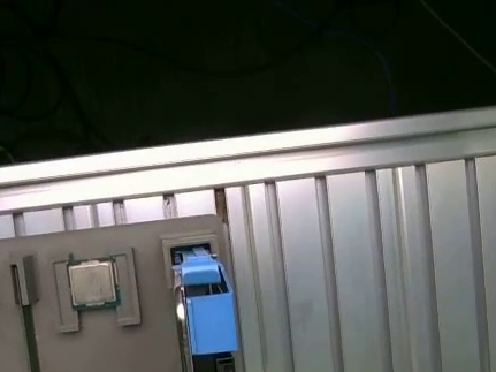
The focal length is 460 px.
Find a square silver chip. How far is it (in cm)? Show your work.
Position in the image: (92, 276)
Edges: (90, 260), (95, 306)
Size in the image = sqrt((95 - 90)^2 + (306 - 260)^2) = 46 px
Real size: about 3.5 cm
Depth = focal length * real size / size in the image = 460 * 3.5 / 46 = 35.0 cm
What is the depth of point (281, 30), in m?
1.117
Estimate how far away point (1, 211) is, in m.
0.354
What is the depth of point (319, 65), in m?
1.120
